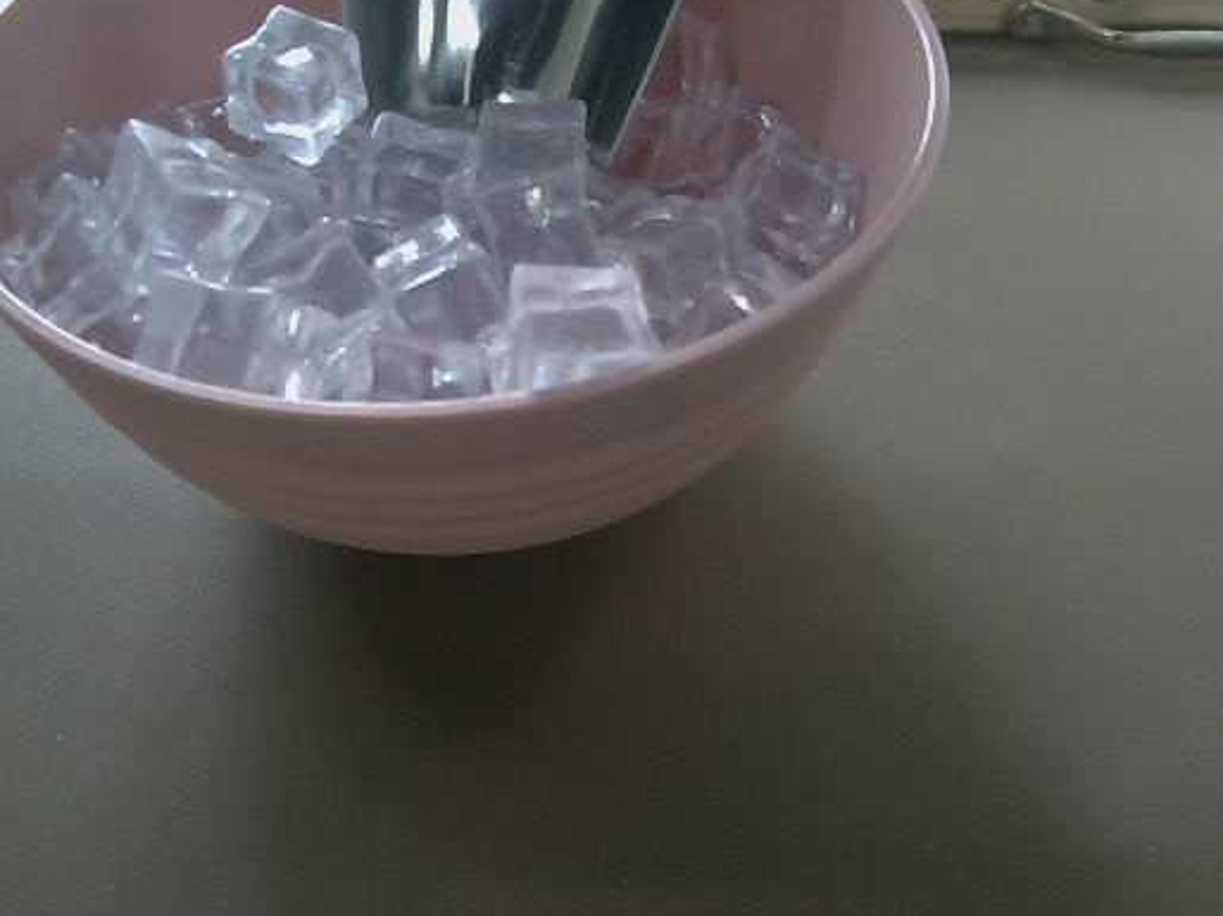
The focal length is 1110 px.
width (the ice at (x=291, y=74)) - 0.036 m
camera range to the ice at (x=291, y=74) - 0.261 m
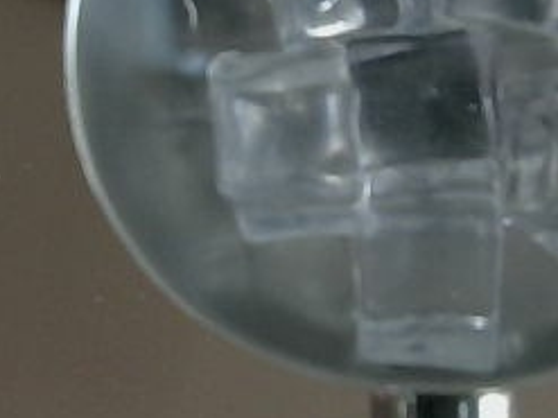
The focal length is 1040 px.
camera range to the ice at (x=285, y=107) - 0.133 m
